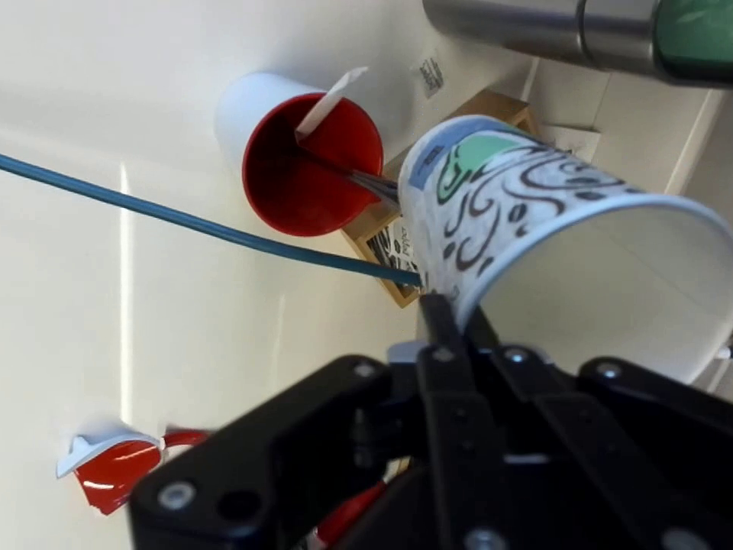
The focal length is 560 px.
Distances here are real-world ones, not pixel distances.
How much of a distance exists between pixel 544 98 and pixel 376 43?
184 millimetres

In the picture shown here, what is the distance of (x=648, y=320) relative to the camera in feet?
0.628

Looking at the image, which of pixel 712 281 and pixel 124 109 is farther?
pixel 124 109

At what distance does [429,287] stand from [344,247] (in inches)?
12.54

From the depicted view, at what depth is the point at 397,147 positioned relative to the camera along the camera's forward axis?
1.582 feet

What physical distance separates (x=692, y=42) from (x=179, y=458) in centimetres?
33.5

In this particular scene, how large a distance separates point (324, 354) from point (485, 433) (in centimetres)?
46.9

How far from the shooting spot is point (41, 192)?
37.7cm

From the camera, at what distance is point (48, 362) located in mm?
436

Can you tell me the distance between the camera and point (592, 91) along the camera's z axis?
0.548 meters

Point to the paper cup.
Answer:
(501, 190)

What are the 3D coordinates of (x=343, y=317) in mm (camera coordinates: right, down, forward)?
(-22, 41, 544)

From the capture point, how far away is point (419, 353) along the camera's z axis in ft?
0.428

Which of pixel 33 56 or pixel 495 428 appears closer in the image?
pixel 495 428

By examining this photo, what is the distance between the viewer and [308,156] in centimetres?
40.3

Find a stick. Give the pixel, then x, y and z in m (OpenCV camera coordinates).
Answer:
(328, 105), at (-0.023, -0.101, 0.333)

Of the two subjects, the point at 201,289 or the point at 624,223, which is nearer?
the point at 624,223

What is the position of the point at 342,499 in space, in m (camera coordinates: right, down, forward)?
(-0.005, 0.046, 0.115)

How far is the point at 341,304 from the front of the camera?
536 mm
